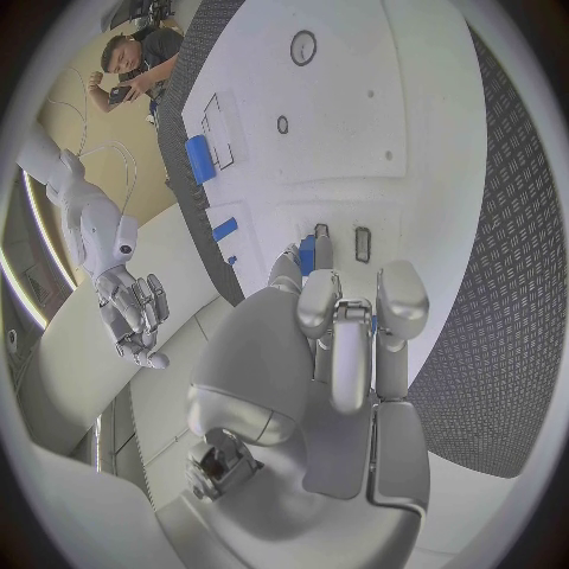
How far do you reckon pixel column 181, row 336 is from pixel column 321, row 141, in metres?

around 1.711 metres

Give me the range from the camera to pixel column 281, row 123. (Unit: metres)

around 0.103 metres

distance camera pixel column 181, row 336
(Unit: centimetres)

around 136.1 centimetres

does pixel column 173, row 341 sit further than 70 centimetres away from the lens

yes

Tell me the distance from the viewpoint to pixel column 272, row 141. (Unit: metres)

around 0.119 metres

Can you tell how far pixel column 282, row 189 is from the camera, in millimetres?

around 141 millimetres

